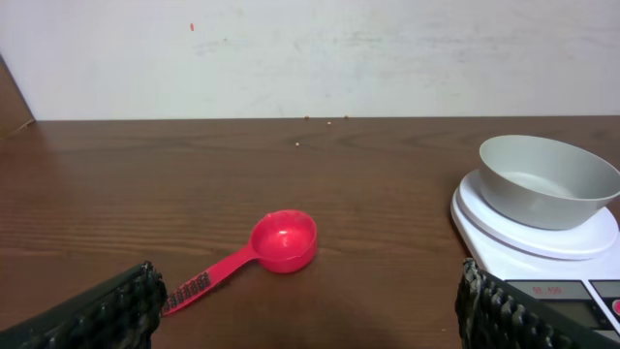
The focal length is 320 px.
> With respect to the gripper, is the bowl at column 549, row 183 located on the left or on the right? Tell me briefly.
Easy: right.
> With respect to the gripper, is the scale at column 558, row 265 located on the left or on the right? Tell me briefly.
Looks like right.
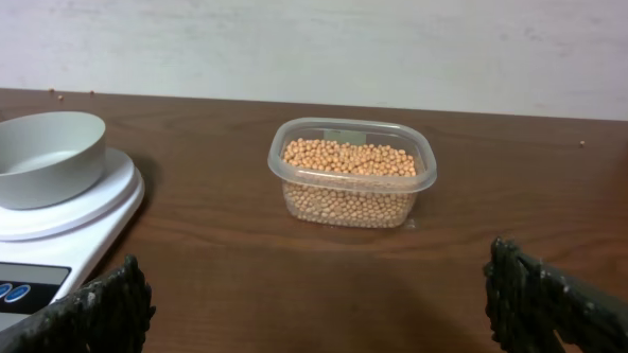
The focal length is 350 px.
> With respect to the gripper, is the white scale at column 40, row 247 located on the left or on the right? Tell me briefly.
Easy: left.
